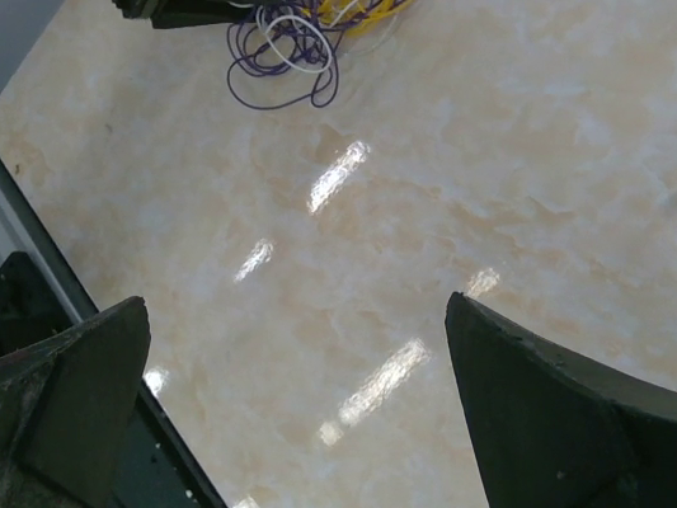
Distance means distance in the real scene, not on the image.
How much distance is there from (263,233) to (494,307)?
6.72 inches

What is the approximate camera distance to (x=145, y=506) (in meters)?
0.39

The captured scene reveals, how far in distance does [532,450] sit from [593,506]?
19 millimetres

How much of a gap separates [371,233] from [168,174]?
18.3 cm

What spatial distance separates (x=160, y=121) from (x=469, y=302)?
1.163ft

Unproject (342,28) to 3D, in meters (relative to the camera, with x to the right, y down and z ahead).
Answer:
(0.003, -0.163, 0.355)

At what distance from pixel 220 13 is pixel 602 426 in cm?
34.5

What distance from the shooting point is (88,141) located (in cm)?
44.0

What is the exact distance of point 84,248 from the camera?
43.3 centimetres

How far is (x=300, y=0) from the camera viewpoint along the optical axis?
0.36 meters

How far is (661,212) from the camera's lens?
287 millimetres

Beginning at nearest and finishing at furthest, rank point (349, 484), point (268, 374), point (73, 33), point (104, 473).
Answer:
point (104, 473)
point (349, 484)
point (268, 374)
point (73, 33)

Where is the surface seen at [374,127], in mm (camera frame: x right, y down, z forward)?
(25, -89, 348)

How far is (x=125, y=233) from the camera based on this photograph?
1.371ft

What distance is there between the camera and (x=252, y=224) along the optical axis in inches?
14.82

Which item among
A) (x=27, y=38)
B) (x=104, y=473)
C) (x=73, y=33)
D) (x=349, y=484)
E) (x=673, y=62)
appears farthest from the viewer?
(x=27, y=38)

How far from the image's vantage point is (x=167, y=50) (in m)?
0.41

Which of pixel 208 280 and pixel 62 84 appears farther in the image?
pixel 62 84

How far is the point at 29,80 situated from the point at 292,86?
295 millimetres

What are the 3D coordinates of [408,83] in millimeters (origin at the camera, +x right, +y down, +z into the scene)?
(48, -117, 341)

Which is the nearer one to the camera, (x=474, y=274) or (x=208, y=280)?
(x=474, y=274)

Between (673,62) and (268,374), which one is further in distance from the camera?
(268,374)

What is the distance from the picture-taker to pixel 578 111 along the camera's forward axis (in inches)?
12.00
